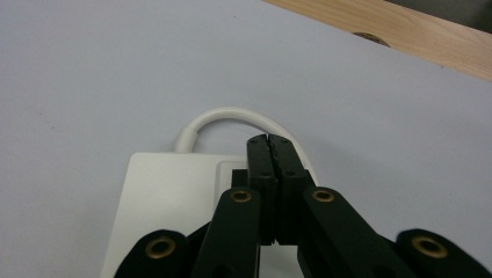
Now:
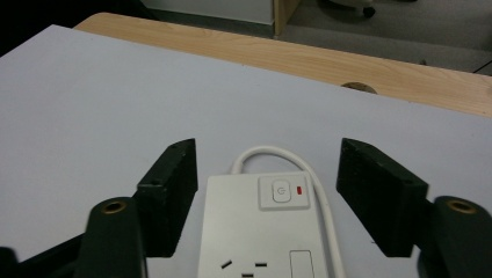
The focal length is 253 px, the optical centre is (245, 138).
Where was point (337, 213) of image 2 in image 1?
hidden
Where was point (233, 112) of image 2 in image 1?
[193, 53]
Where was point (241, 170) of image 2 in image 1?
[194, 143]
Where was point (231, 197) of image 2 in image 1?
[167, 192]
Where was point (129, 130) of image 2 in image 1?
[21, 61]
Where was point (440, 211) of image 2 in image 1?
on the gripper
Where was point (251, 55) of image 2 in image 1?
out of view
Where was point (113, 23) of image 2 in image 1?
out of view
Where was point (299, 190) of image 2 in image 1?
hidden
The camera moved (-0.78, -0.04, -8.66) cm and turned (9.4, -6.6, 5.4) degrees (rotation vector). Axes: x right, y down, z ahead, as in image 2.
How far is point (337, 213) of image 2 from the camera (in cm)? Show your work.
Same point in image 1: hidden, so can't triangulate
Depth by eye ≈ 20.7 cm
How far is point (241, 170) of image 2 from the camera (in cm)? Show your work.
Same point in image 1: (194, 143)
Lens distortion: small
With the camera's turn undone = (194, 143) rotated by (-9.4, 6.6, -5.4) degrees = (226, 188)
Shift in y = 188 − 170 = 18 px
Pixels from centre = 188 − 138 = 50 px
Depth = (focal length × move down − pixels from centre × move ahead) / shift = (253 × (-0.04) − 50 × (-8.66)) / 18 = (-10.12 − (-433)) / 18 = 422.88 / 18 = 23.5 cm
